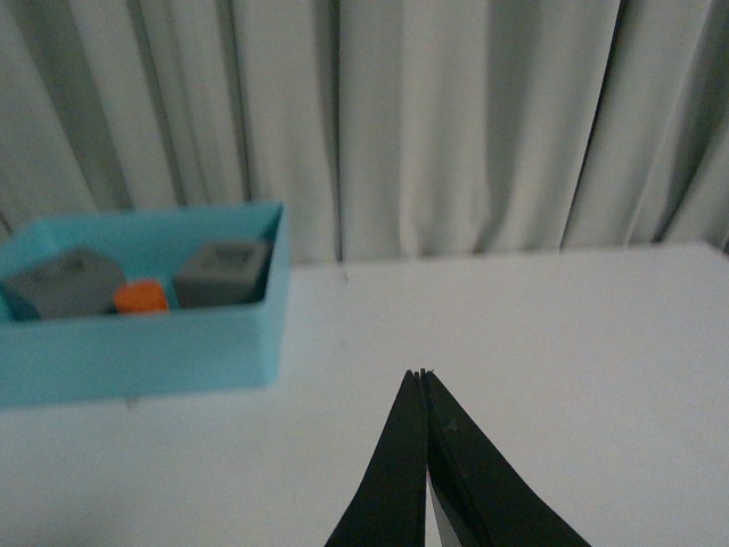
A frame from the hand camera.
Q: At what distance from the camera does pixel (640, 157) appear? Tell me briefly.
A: Pixel (640, 157) lies at roughly 57.8 cm from the camera.
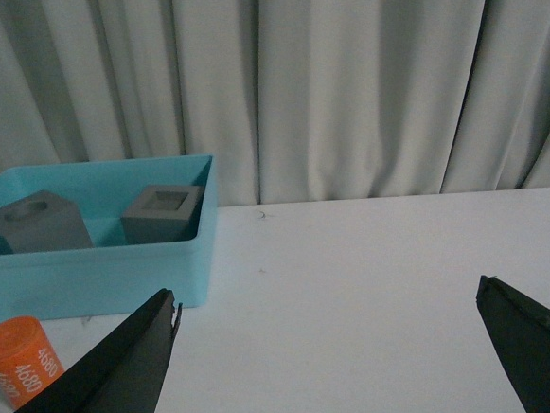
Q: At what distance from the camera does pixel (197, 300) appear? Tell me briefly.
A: Pixel (197, 300) lies at roughly 45.4 cm from the camera.
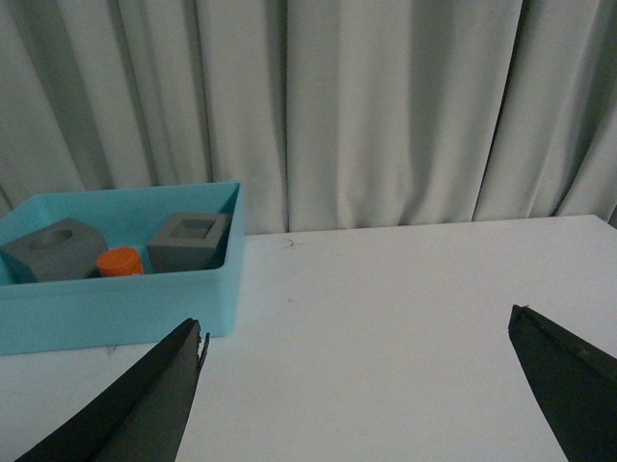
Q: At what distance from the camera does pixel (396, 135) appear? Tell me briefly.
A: Pixel (396, 135) lies at roughly 58.1 cm from the camera.
